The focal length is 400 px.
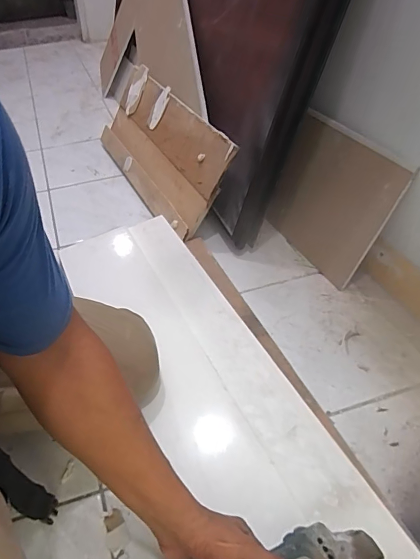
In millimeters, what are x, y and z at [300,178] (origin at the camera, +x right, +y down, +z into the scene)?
(191, -225, 917)

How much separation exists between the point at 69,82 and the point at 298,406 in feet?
5.91

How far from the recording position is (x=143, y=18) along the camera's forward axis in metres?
1.31

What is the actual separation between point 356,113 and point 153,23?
710 millimetres

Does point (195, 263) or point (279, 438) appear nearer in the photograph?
point (279, 438)

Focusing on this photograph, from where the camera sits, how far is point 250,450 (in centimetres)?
58.2

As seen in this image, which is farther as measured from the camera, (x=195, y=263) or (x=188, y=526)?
(x=195, y=263)

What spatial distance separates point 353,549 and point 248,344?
0.32 meters

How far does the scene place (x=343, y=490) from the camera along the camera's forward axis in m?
0.56

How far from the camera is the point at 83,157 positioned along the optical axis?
1.27 m

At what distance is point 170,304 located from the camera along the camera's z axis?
791 millimetres

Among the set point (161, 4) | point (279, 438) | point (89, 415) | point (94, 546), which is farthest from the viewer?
point (161, 4)

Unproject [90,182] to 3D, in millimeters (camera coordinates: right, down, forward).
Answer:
(-371, -296, 1173)

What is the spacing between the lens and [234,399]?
0.65 metres

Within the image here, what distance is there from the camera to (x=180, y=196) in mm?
972

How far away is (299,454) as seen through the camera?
0.59 metres

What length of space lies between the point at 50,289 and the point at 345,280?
679 millimetres

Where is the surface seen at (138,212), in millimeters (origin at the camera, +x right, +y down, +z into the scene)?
(-200, -183, 1061)

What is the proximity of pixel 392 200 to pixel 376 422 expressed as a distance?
1.252 ft

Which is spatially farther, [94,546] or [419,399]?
[419,399]

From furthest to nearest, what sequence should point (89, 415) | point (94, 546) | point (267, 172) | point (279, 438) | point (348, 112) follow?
point (348, 112)
point (267, 172)
point (279, 438)
point (94, 546)
point (89, 415)

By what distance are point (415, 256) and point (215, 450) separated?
0.52 meters

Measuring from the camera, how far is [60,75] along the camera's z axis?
1863 mm
